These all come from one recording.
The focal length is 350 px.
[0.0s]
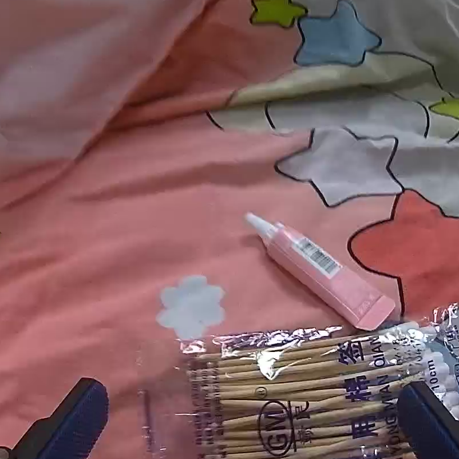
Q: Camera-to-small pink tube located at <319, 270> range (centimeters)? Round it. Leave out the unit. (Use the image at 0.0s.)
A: 14
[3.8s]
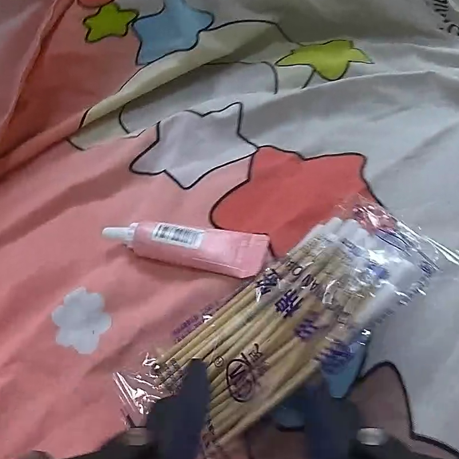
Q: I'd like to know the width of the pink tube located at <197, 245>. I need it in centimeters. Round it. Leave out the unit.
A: 2
